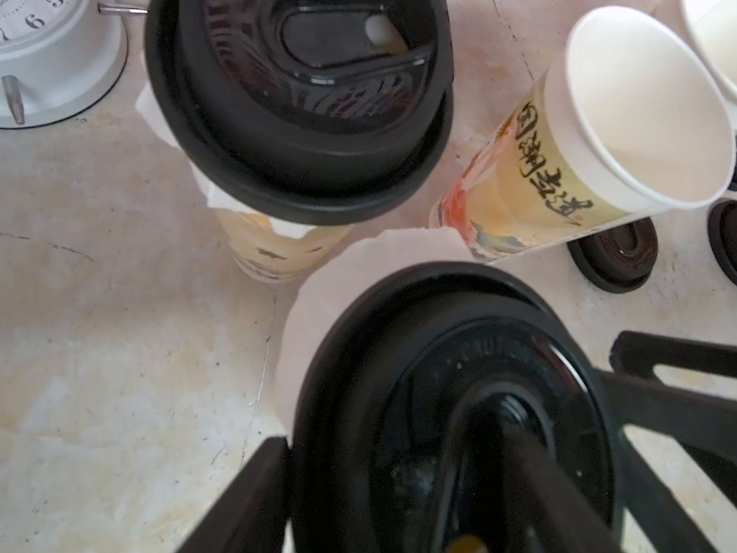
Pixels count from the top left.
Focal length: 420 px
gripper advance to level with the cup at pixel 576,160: 95 millimeters.
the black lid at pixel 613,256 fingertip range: 304 millimeters.
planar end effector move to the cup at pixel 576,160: 71 millimeters to the right; 33 millimeters up.
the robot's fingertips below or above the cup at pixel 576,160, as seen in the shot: Below.
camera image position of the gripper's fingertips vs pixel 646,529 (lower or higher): Higher.
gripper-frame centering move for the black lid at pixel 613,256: 178 millimeters to the right; 91 millimeters down.
